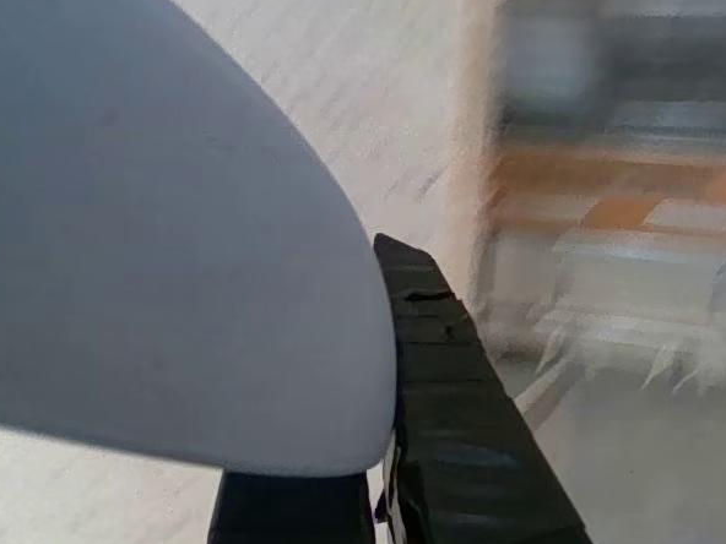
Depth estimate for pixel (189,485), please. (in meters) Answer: 0.224 m.
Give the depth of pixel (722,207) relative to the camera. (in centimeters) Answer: 44.9 cm.
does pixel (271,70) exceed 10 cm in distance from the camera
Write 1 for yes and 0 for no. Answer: 1
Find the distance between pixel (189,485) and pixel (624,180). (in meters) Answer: 0.341 m.
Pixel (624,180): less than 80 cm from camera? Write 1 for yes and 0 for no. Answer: 1
